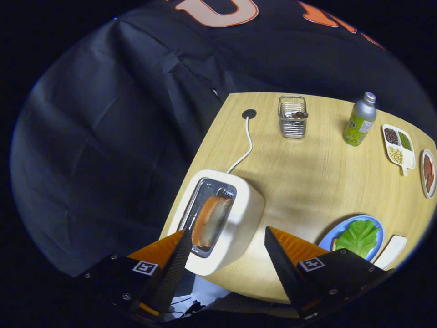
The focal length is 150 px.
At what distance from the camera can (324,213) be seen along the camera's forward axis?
0.277 meters

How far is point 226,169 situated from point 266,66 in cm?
58.1

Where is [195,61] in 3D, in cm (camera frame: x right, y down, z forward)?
(-13.8, -65.6, 63.3)

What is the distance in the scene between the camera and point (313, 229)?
27.3 centimetres

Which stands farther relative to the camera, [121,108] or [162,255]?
[121,108]

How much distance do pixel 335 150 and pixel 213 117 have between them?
807mm

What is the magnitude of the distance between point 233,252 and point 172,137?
75.5 cm

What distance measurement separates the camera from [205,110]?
35.90 inches

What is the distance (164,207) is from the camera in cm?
77.6

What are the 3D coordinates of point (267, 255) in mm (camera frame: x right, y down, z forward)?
(120, 262, 293)

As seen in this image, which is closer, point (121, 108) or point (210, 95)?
point (121, 108)

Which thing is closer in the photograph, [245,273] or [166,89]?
[245,273]

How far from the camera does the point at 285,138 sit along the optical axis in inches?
16.45

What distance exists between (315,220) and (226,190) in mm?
245

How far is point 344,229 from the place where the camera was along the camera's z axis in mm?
219

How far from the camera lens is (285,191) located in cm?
35.5

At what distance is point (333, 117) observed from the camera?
1.199ft
